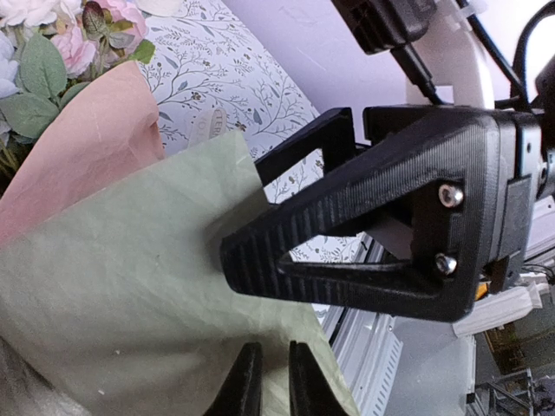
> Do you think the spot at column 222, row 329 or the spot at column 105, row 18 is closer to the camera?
The spot at column 222, row 329
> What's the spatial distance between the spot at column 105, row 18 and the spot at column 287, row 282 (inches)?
About 10 inches
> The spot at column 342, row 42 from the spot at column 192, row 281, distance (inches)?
About 25 inches
